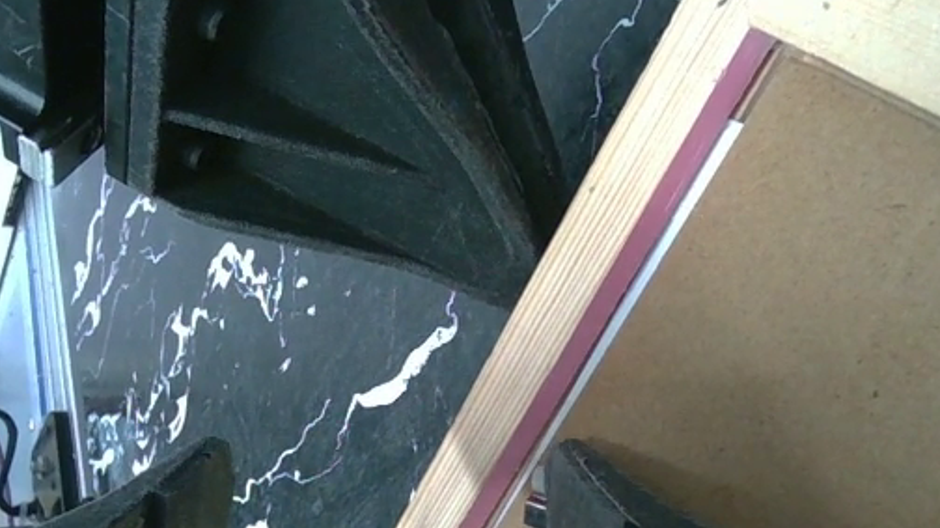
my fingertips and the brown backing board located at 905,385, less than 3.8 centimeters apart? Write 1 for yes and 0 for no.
0
